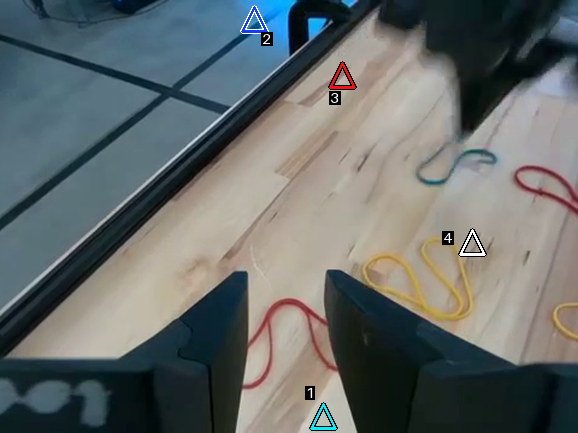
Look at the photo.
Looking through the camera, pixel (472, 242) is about thirty-four centimetres away.
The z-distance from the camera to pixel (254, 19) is two hundred sixty-four centimetres.
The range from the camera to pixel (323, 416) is twenty-five centimetres.
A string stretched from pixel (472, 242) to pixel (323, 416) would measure nineteen centimetres.
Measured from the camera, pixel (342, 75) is fifty-two centimetres away.
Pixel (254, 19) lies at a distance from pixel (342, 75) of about two hundred forty-three centimetres.
